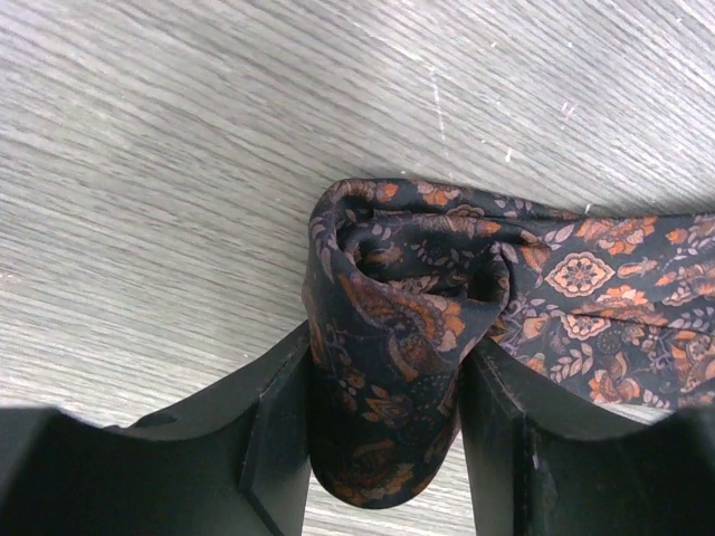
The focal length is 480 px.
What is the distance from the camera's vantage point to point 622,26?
13.5cm

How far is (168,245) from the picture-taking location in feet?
0.459

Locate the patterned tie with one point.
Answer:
(600, 278)

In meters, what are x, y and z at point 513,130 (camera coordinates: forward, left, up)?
(0.141, -0.047, 0.041)

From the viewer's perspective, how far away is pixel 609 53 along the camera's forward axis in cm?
13.7

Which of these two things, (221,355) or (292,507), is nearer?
(292,507)

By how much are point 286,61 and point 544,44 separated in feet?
0.238

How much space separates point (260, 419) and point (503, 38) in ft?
0.384

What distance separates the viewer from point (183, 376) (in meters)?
0.154

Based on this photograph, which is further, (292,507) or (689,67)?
(689,67)

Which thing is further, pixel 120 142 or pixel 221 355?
pixel 221 355

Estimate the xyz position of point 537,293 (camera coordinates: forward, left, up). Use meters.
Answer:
(0.156, -0.060, -0.008)

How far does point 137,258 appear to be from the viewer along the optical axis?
14.0 cm

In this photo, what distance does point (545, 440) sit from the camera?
0.059m

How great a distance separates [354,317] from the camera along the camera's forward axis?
0.105m

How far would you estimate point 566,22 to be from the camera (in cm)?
13.3

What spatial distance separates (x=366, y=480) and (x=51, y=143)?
115mm

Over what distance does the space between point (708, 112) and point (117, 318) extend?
195mm
